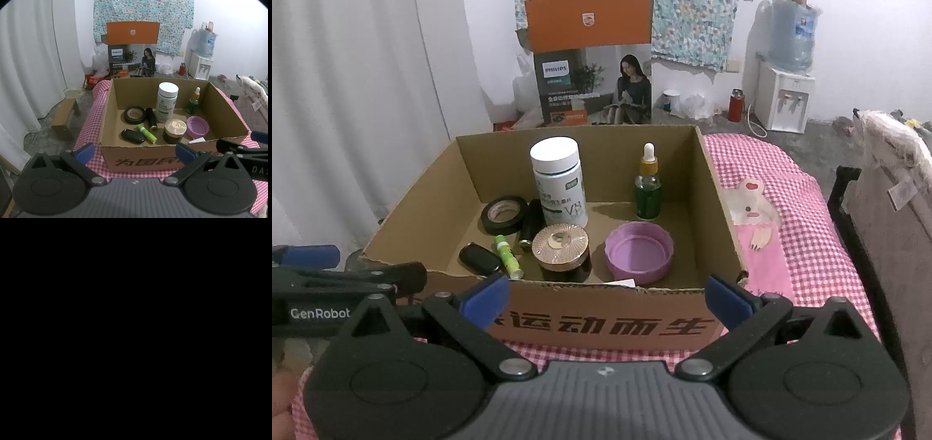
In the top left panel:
narrower than 12 centimetres, the white bottle at 166,102? Reply YES or NO.
Answer:
YES.
Between the white bottle at 166,102 and the open cardboard box at 151,161, what's closest to the camera?
Answer:
open cardboard box
Estimate how far from the lens the green stick at 147,134 is. Give it in cm. Number only.
Answer:
31.4
